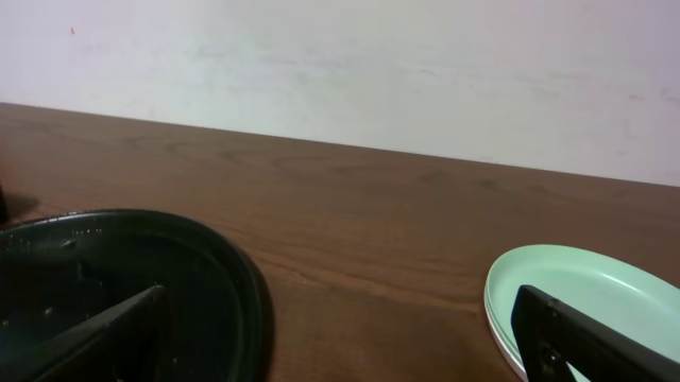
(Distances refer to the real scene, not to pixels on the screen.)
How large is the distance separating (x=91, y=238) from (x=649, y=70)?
73.6 centimetres

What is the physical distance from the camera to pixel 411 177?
1.747 ft

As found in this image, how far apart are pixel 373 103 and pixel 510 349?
0.423 meters

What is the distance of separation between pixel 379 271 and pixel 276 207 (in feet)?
0.544

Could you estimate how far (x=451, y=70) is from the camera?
527mm

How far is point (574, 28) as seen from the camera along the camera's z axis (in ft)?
1.528

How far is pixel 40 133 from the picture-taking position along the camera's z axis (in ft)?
2.084

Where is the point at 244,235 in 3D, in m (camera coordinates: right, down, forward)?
(-0.106, 0.052, 0.396)

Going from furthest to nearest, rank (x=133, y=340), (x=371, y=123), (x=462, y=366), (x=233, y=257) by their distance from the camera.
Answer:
1. (x=371, y=123)
2. (x=233, y=257)
3. (x=462, y=366)
4. (x=133, y=340)

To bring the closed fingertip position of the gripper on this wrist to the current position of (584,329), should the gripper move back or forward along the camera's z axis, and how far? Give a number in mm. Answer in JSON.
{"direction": "back", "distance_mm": 26}

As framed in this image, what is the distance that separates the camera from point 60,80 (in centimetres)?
71.2

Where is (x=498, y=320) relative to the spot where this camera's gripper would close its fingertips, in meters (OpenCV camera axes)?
(0.133, 0.073, 0.187)

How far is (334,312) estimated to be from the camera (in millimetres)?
305

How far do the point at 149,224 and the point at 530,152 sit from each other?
56.4 cm

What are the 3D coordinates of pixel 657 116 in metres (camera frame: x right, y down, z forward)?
(0.465, -0.107, 0.496)

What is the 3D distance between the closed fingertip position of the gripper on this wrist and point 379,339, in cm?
21.1

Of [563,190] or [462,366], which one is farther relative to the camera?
[563,190]

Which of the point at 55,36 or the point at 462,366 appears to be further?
the point at 55,36

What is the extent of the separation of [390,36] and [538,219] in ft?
1.098

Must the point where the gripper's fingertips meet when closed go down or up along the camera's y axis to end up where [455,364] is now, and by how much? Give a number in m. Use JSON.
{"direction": "down", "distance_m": 0.101}

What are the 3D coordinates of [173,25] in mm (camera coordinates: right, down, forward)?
(-284, -285, 596)

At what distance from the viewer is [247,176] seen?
1.693 ft

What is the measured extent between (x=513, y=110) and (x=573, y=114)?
8.5 centimetres

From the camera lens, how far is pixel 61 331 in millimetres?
274

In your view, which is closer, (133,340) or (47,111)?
(133,340)

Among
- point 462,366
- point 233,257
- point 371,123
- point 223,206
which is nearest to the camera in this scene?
point 462,366

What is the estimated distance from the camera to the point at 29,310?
29.1cm
